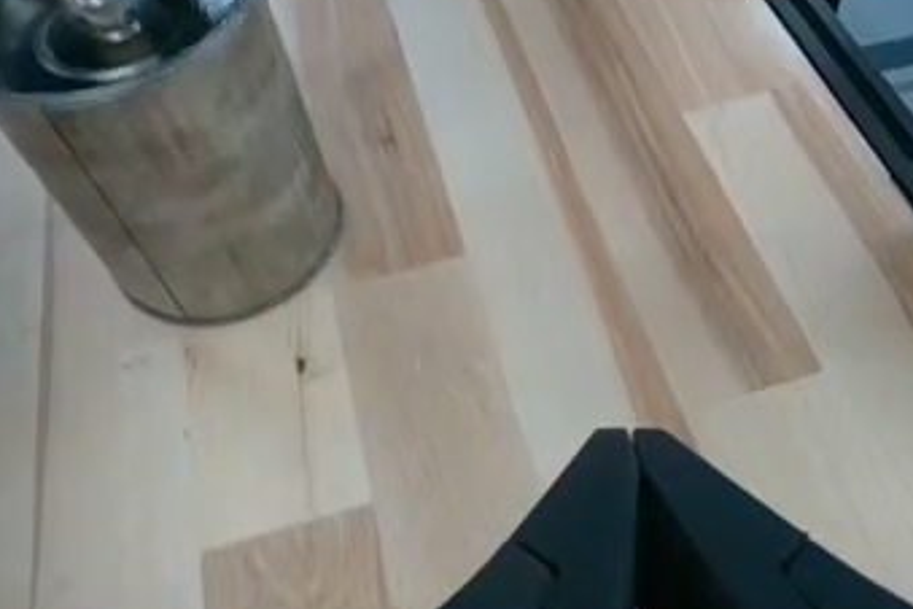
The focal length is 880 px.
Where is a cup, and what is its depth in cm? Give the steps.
Position in the image: (146, 114)
Edges: (51, 192), (277, 31)
Size in pixels = √((277 - 51)² + (192 - 31)²) = 277 px
Physical size ≈ 7.4 cm
Distance from the camera = focal length · physical size / size in pixels = 880 · 7.4 / 277 = 23.5 cm
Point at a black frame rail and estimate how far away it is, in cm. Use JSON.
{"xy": [873, 95], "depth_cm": 32.2}
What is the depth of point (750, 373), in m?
0.260
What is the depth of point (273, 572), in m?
0.234
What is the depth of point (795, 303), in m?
0.272
